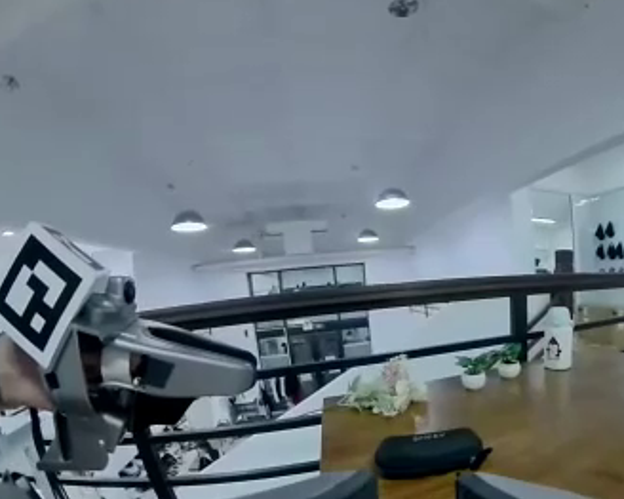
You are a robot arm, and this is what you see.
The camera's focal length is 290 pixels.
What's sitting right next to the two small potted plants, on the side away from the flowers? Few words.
A white bottle
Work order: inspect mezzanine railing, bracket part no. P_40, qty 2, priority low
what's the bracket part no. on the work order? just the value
P_40
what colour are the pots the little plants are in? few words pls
White
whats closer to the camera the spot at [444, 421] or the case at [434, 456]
The case at [434, 456] is closer.
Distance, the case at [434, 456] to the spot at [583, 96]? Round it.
approx 10 feet
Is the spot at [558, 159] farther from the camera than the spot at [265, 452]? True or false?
True
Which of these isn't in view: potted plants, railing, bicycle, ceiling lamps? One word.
Bicycle
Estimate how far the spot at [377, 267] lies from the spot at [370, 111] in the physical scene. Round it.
Around 12 feet, point to point.
